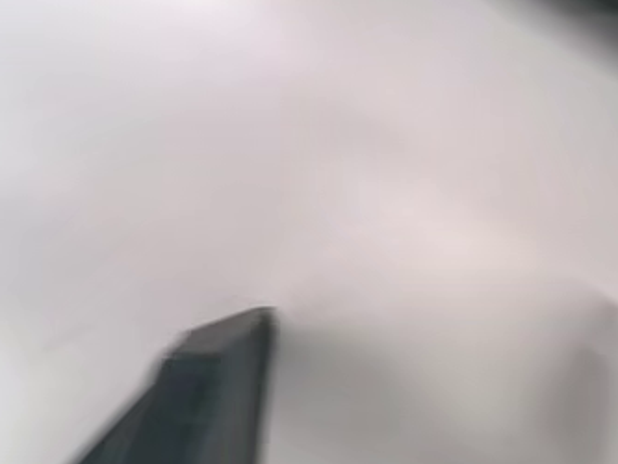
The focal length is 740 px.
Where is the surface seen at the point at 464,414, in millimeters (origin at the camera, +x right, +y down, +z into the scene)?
(23, 27, 105)

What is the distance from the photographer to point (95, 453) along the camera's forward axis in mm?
70

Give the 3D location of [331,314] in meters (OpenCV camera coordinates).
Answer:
(0.003, 0.012, 0.109)

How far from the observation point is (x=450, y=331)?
10.8 cm

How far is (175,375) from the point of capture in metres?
0.08

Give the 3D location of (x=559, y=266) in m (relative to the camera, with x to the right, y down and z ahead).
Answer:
(0.039, 0.005, 0.110)

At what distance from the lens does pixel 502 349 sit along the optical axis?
0.11m

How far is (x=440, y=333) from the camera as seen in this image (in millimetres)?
108

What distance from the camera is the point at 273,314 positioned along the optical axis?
0.350 ft

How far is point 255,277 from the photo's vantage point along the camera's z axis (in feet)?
0.36

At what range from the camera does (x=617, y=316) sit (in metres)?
0.11

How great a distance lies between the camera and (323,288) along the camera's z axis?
110 mm
